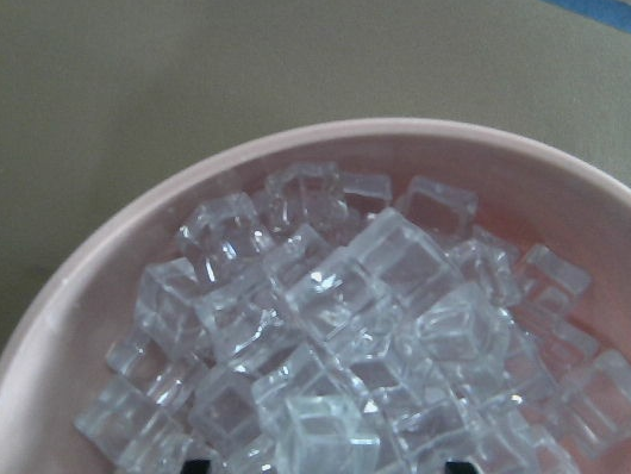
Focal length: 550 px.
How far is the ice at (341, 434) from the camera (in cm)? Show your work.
Real size ≈ 2.6 cm
Endpoints: (281, 434), (375, 434)
Apparent size = 375 - 281 = 94 px
Distance = focal length * real size / apparent size = 550 * 2.6 / 94 = 15.2 cm
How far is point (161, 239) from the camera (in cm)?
17.1
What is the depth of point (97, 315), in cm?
16.5
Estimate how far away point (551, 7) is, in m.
0.22
